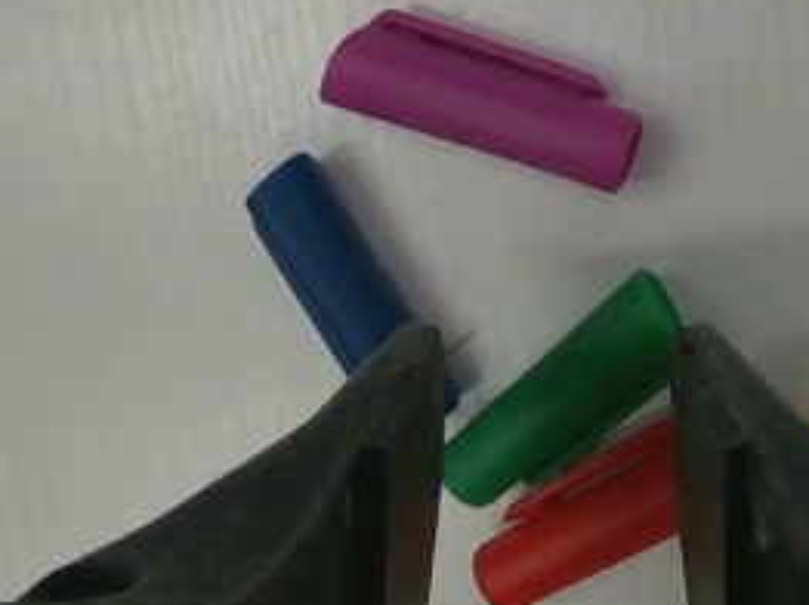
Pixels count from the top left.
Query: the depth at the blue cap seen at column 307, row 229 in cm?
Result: 17 cm
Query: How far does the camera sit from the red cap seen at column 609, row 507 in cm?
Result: 16 cm
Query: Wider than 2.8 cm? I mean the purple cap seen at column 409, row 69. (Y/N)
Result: N
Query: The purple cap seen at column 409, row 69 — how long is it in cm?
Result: 4 cm
